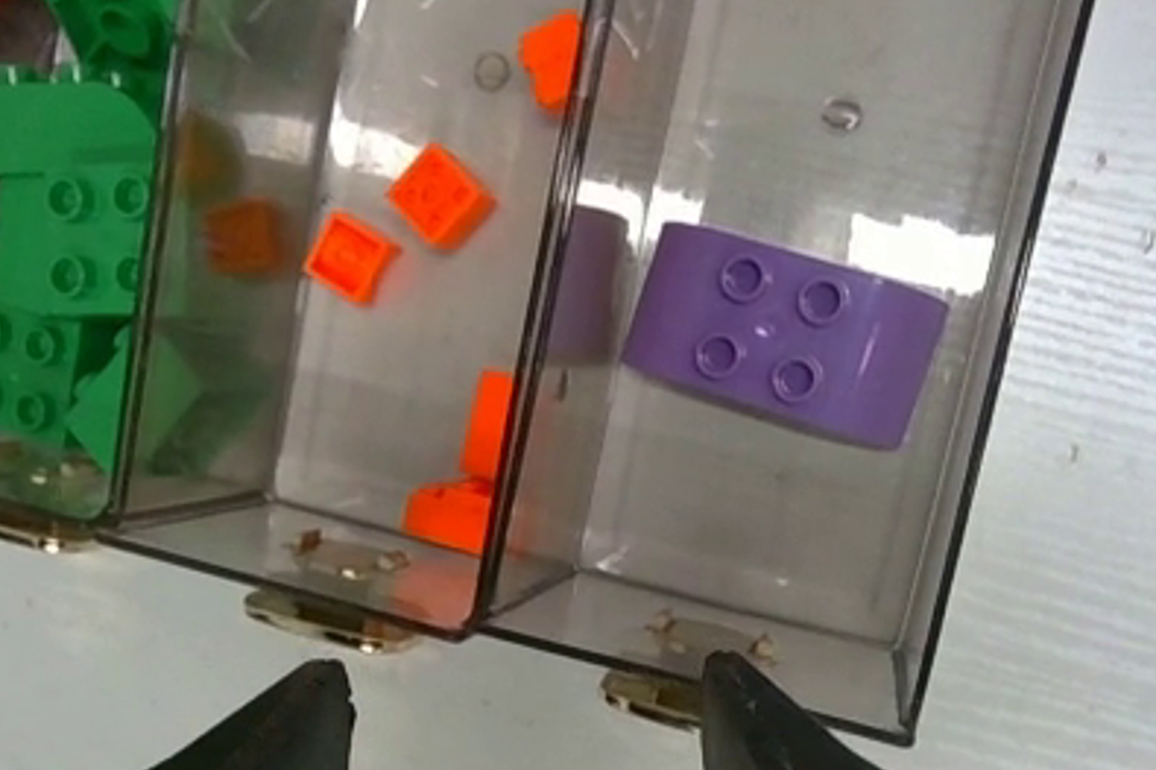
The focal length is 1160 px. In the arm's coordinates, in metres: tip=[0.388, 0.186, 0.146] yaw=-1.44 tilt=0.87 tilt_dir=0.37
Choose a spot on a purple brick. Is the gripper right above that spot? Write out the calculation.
Purple brick: pixel (782, 335)
Spot straight below the gripper: (639, 620)
Gap right in the image ≈ 0.024 m
Gap up in the image ≈ 0.055 m
Image right, in the arm's axes = (cos(yaw), sin(yaw)) = (cos(-1.44), sin(-1.44)) = (0.130, -0.991)
Image up, in the arm's axes = (-sin(yaw), cos(yaw)) = (0.991, 0.130)
Move = gap right * image right + gap up * image up = 0.024 * (0.130, -0.991) + 0.055 * (0.991, 0.130) = (0.058, -0.017) m
Target = tip + move = (0.388, 0.186) + (0.058, -0.017) = (0.446, 0.169) m
Distance to move = sqrt(0.058^2 + (-0.017)^2) = 0.060 m
Lined up (within 0.02 m)? 0.060 >= 0.02, so no
